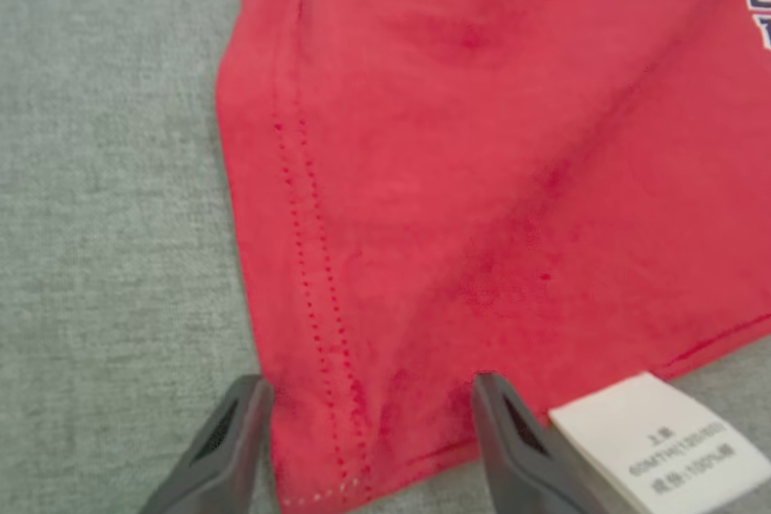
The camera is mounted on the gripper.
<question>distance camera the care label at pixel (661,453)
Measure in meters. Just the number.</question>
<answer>0.092</answer>
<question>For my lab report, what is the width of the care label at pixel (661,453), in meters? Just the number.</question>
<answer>0.029</answer>
